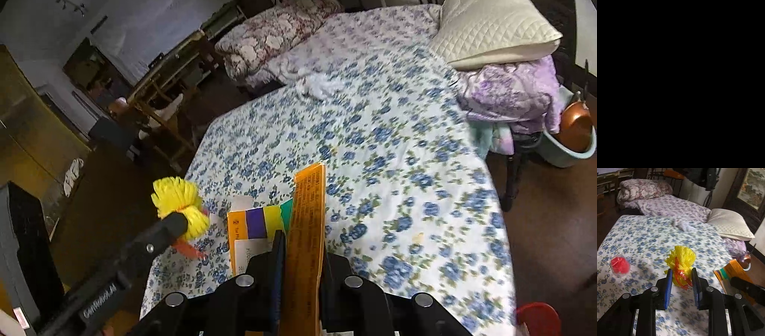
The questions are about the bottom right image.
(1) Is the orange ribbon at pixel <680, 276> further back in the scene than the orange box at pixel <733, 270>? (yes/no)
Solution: no
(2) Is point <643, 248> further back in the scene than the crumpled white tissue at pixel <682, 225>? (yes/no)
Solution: no
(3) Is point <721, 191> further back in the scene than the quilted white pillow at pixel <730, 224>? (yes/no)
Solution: yes
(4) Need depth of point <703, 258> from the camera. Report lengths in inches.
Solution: 12.0 in
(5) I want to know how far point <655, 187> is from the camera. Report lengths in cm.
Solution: 110.8 cm
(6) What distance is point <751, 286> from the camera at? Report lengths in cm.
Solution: 10.8 cm
